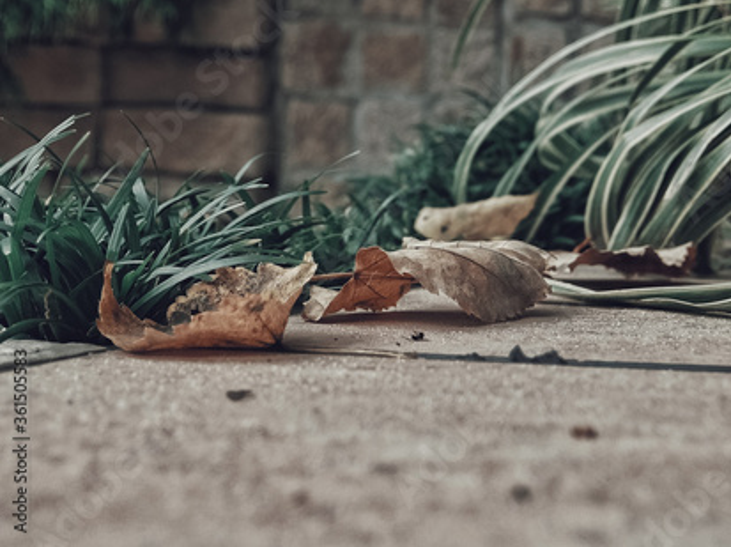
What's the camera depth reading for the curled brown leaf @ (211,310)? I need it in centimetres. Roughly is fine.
49
